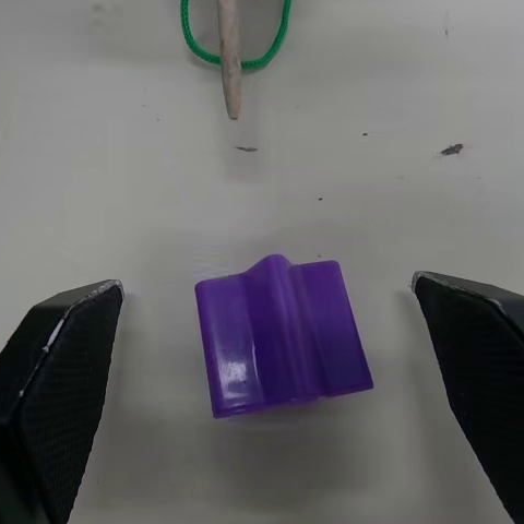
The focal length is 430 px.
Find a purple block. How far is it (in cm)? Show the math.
Location: (280, 337)
Endpoints: (203, 345), (352, 315)
Span in pixels = √((352 − 203)² + (345 − 315)²) = 152 px
Physical span ≈ 3.2 cm
Distance = focal length × physical span ÷ span in pixels = 430 × 3.2 ÷ 152 = 9.1 cm
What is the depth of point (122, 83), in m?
0.135
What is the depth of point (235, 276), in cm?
9.4
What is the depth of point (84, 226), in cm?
11.8
